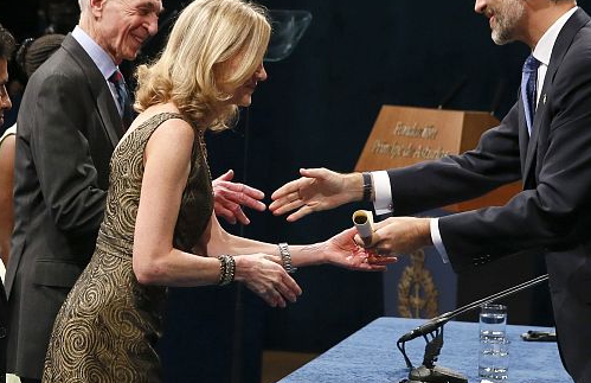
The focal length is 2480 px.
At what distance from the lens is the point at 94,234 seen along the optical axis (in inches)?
274

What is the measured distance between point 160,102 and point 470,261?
86 centimetres

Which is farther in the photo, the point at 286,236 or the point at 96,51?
the point at 286,236

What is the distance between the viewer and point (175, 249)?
5.69m

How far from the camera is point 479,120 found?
13.0 meters

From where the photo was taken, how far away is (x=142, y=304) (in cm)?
580

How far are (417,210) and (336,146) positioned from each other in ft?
30.7

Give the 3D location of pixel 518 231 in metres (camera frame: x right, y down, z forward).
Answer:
(0.53, 0.10, 5.87)

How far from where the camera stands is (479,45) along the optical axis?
1602 cm

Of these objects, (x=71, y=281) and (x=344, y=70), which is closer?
(x=71, y=281)

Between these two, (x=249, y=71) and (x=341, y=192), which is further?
(x=341, y=192)

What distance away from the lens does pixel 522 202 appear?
230 inches

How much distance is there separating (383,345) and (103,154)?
3.49 ft

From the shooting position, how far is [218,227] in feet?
22.4

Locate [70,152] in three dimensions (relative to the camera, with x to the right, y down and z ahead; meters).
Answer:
(-0.63, -0.11, 6.98)

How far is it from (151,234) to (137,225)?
2.3 inches

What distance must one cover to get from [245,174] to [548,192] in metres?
7.15

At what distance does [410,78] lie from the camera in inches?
641

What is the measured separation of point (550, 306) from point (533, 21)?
9495mm

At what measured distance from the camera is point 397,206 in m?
7.23

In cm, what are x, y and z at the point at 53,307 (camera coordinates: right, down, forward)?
(-68, 33, 703)

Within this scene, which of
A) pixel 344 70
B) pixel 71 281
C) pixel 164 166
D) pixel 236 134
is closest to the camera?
pixel 164 166

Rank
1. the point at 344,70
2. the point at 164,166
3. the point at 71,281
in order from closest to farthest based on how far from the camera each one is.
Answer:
the point at 164,166 < the point at 71,281 < the point at 344,70
